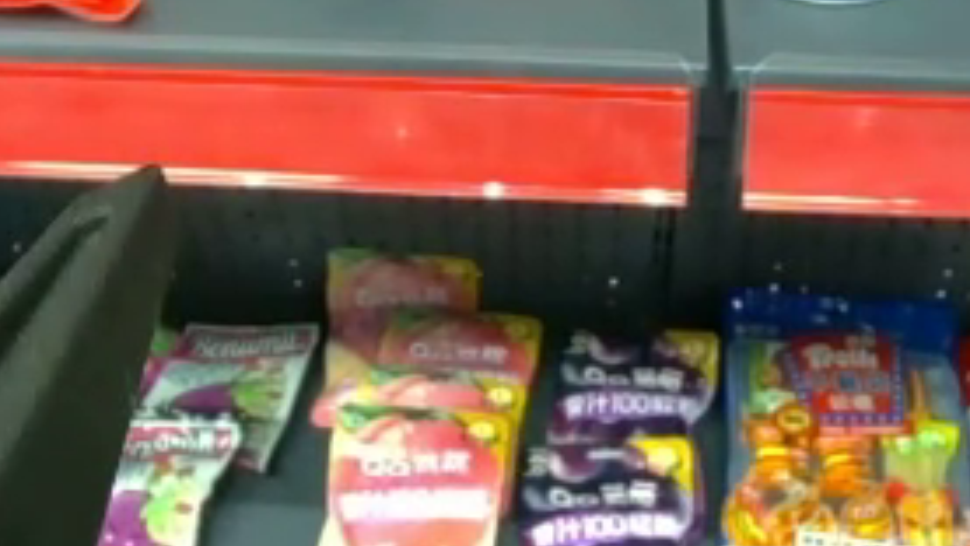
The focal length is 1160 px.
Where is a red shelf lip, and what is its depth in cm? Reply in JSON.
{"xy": [246, 127], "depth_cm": 39.8}
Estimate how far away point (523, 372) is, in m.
0.791
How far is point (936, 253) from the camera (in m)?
0.811
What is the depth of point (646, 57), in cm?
39.2
